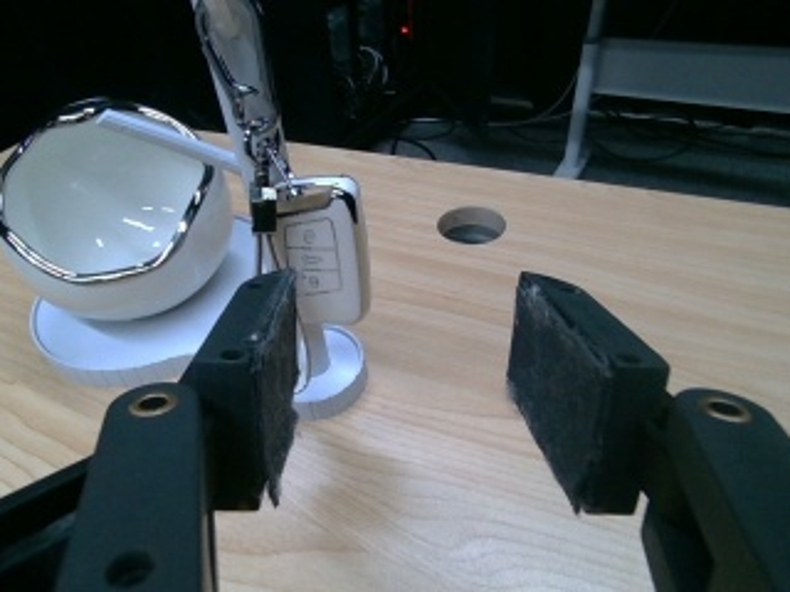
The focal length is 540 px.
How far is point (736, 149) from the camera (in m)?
1.627
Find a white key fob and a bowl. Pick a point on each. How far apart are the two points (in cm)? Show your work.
White key fob: at (322, 228), depth ≈ 20.2 cm
Bowl: at (109, 205), depth ≈ 36.3 cm
Offset in the image plane ≈ 16.0 cm
Depth offset = 36.3 - 20.2 = 16.1 cm
Distance = √(offset in the image plane² + depth offset²) = √(16.0² + 16.1²) = 22.7 cm
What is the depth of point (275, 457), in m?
0.084
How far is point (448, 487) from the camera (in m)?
0.246
